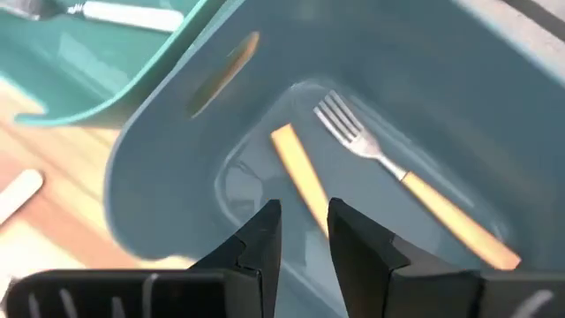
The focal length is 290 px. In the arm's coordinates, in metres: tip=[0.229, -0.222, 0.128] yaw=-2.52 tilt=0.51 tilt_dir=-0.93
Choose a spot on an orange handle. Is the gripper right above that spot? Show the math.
Orange handle: pixel (465, 229)
Where the gripper would land: (295, 206)
Error right in the image ≈ 0.138 m
Error up in the image ≈ -0.019 m
Image right, in the arm's axes = (cos(yaw), sin(yaw)) = (cos(-2.52), sin(-2.52)) = (-0.813, -0.582)
Image up, in the arm's axes = (-sin(yaw), cos(yaw)) = (0.582, -0.813)
Move = error right × image right + error up × image up = 0.138 × (-0.813, -0.582) + (-0.019) × (0.582, -0.813) = (-0.123, -0.065) m
Goal = tip + move = (0.229, -0.222) + (-0.123, -0.065) = (0.106, -0.287) m
Distance to move = √((-0.123)² + (-0.065)²) = 0.139 m
Lined up (within 0.02 m)? 0.139 ≥ 0.02, so no
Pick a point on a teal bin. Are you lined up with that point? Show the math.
Teal bin: pixel (86, 65)
Where the gripper would land: (295, 206)
Error right in the image ≈ -0.184 m
Error up in the image ≈ 0.122 m
Image right, in the arm's axes = (cos(yaw), sin(yaw)) = (cos(-2.52), sin(-2.52)) = (-0.813, -0.582)
Image up, in the arm's axes = (-sin(yaw), cos(yaw)) = (0.582, -0.813)
Move = error right × image right + error up × image up = -0.184 × (-0.813, -0.582) + 0.122 × (0.582, -0.813) = (0.221, 0.008) m
Goal = tip + move = (0.229, -0.222) + (0.221, 0.008) = (0.450, -0.214) m
Distance to move = √(0.221² + 0.008²) = 0.221 m
Lined up (within 0.02 m)? 0.221 ≥ 0.02, so no
